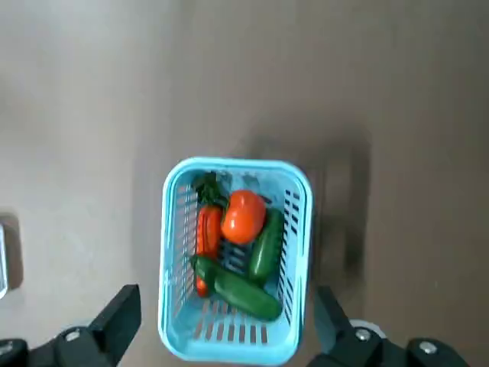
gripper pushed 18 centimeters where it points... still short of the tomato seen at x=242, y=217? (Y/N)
Y
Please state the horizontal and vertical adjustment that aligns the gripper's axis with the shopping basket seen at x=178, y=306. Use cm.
9.5 centimeters to the left, 16.4 centimeters down
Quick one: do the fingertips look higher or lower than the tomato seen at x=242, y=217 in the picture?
lower
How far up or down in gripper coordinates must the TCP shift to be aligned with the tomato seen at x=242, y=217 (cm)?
3.3 centimeters down
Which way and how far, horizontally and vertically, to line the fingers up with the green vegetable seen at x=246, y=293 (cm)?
0.9 centimeters to the right, 15.6 centimeters down
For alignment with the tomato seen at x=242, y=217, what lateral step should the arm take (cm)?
0.3 centimeters to the right
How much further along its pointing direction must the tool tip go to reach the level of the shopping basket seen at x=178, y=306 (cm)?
27.7 centimeters
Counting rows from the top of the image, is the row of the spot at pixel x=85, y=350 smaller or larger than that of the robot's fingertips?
larger
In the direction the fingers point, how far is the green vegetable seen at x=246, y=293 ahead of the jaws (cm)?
30.3 centimeters
